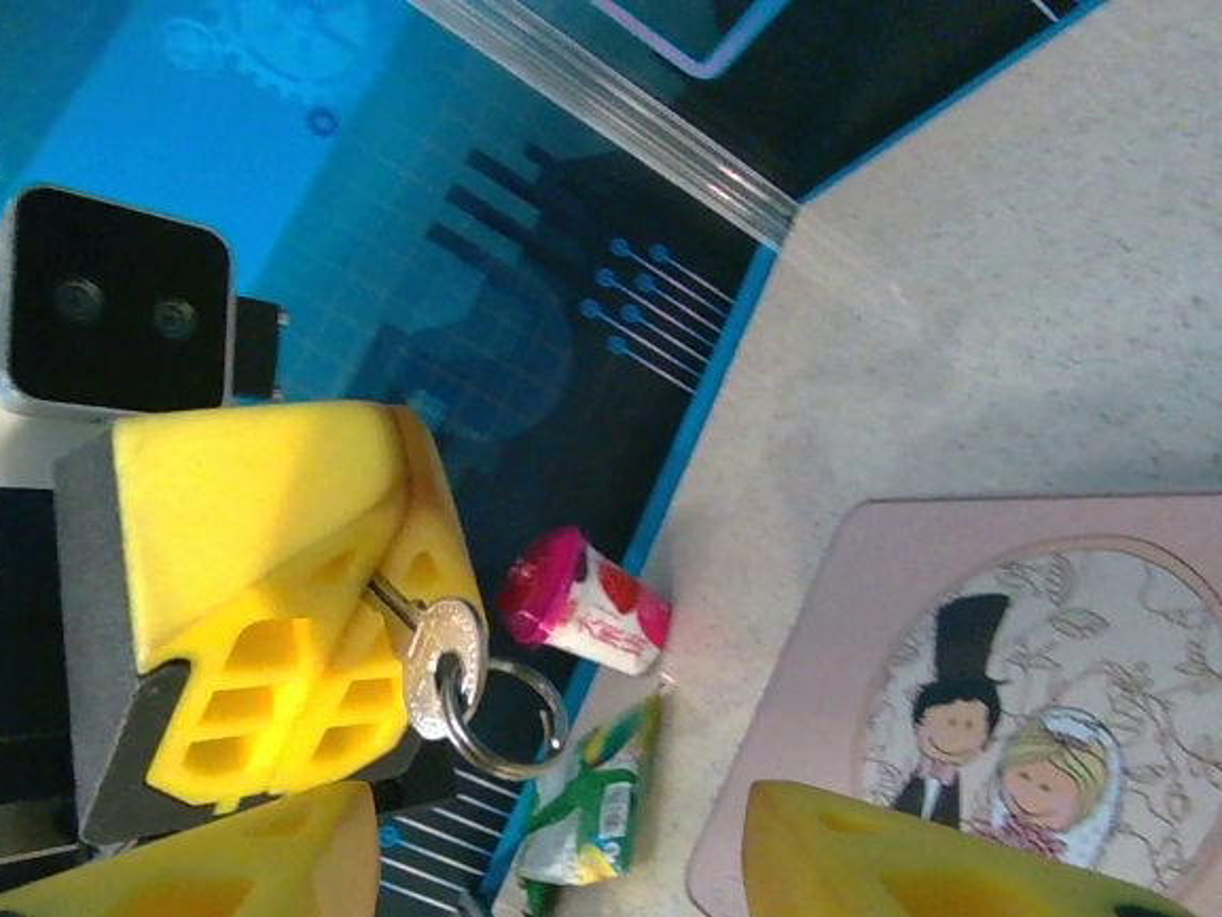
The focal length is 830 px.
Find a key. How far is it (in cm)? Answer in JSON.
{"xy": [447, 651], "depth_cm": 10.7}
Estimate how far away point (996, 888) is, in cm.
6.9
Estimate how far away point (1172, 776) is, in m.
0.187
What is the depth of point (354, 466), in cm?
9.9
